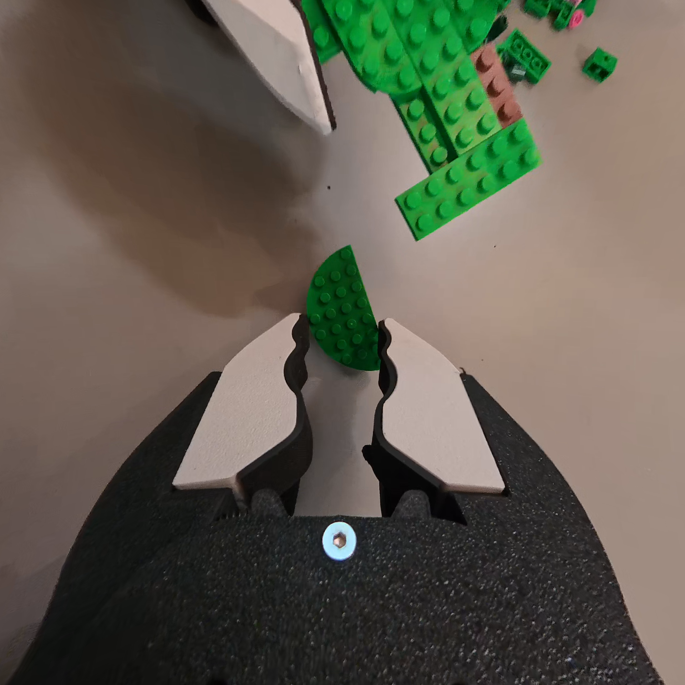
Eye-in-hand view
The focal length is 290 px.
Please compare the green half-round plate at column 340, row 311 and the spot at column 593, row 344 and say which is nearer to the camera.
the green half-round plate at column 340, row 311
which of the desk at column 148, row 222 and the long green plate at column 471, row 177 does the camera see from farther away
the desk
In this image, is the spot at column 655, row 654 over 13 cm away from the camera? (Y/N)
Y
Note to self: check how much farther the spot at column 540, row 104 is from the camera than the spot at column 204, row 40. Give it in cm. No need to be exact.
3 cm
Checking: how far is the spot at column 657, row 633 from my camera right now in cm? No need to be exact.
18 cm
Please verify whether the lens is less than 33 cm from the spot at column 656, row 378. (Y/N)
Y
